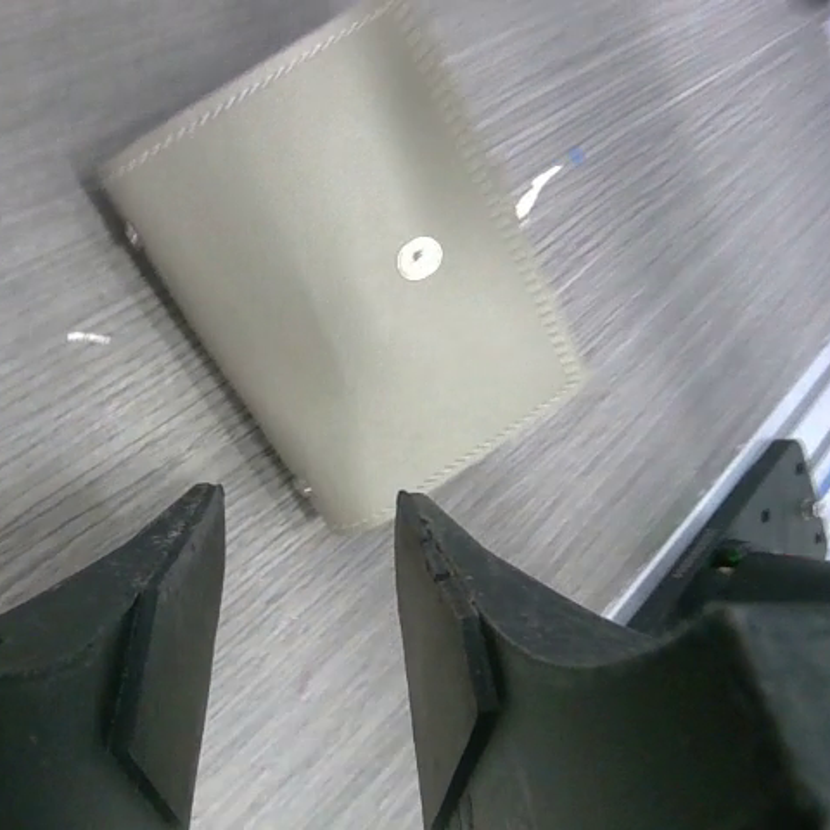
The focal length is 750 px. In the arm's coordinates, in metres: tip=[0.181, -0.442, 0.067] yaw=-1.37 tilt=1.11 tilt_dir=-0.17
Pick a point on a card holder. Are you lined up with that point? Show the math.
Card holder: at (306, 199)
Where the gripper would land if lowered straight down: (207, 508)
Gap right in the image ≈ -0.003 m
Gap up in the image ≈ 0.063 m
Image right, in the arm's axes = (cos(yaw), sin(yaw)) = (cos(-1.37), sin(-1.37)) = (0.199, -0.980)
Image up, in the arm's axes = (-sin(yaw), cos(yaw)) = (0.980, 0.199)
Move = gap right · image right + gap up · image up = -0.003 · (0.199, -0.980) + 0.063 · (0.980, 0.199) = (0.061, 0.015) m
Goal = tip + move = (0.181, -0.442) + (0.061, 0.015) = (0.242, -0.427) m
Distance to move = √(0.061² + 0.015²) = 0.063 m
Lined up (within 0.02 m)? 0.063 ≥ 0.02, so no
